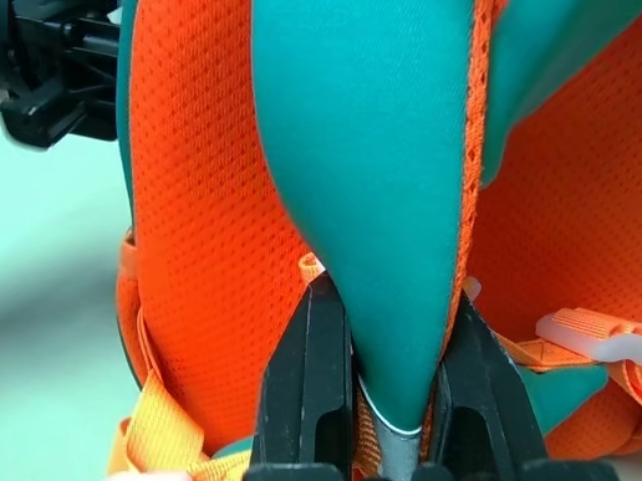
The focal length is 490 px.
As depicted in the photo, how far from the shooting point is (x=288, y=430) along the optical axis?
0.073 meters

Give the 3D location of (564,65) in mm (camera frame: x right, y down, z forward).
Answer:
(39, -28, 78)

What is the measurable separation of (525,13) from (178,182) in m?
0.092

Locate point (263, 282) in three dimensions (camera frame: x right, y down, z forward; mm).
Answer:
(-17, 12, 140)

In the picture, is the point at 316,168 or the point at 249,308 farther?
the point at 249,308

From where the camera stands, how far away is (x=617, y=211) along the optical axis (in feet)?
0.413

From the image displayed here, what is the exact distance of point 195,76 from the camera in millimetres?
118

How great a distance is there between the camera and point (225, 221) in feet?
0.438

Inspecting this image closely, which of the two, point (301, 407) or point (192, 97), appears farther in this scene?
point (192, 97)

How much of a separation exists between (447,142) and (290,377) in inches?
1.80

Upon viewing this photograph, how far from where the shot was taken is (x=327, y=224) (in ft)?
0.292

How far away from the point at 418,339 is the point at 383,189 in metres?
0.027

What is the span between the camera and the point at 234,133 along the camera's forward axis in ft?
0.402

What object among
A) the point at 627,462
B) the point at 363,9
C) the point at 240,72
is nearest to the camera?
the point at 363,9

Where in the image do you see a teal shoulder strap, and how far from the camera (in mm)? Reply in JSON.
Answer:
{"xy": [372, 182], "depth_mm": 80}

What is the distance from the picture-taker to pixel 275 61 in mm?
82

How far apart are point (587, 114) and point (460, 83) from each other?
0.197 ft

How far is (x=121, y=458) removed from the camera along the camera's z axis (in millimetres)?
134
